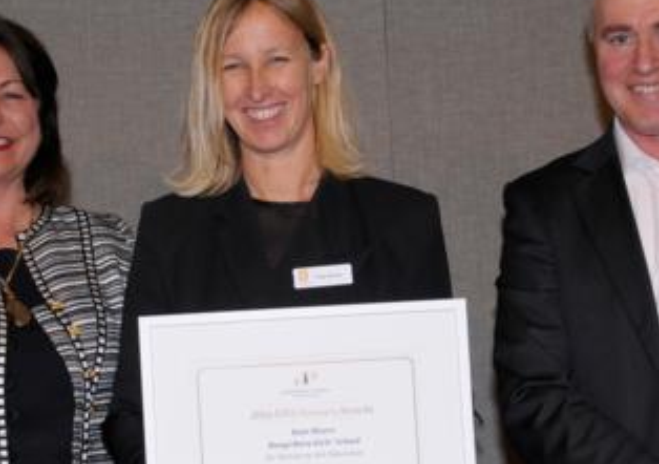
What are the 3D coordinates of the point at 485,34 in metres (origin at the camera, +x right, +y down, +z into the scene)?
(0.45, -0.57, 3.99)

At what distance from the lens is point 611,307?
2.58 meters

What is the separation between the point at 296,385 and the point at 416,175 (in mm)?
1598

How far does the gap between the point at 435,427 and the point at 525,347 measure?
265mm

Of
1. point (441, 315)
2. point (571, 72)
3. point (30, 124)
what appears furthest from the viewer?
point (571, 72)

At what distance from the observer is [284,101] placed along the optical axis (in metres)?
2.83

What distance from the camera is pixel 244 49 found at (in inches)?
112

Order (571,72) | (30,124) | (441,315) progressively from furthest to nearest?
1. (571,72)
2. (30,124)
3. (441,315)

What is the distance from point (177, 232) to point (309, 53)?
46cm

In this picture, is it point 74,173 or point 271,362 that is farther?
point 74,173

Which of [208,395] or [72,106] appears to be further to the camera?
[72,106]

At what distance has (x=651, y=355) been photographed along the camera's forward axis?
8.28 ft

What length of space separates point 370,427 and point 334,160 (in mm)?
650

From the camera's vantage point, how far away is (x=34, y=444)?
2.86 meters

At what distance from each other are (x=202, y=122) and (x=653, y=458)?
1148 mm

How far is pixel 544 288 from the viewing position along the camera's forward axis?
8.73 feet

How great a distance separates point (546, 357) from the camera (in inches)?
102

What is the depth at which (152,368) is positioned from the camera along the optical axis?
249 centimetres

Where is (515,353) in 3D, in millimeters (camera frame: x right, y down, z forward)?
(354, 232, 2634)

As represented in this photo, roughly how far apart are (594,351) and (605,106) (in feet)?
5.05

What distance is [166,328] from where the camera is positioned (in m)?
2.50

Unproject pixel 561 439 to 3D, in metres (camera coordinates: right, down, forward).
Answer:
(0.42, 0.38, 2.50)

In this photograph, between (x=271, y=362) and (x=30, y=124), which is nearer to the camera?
(x=271, y=362)
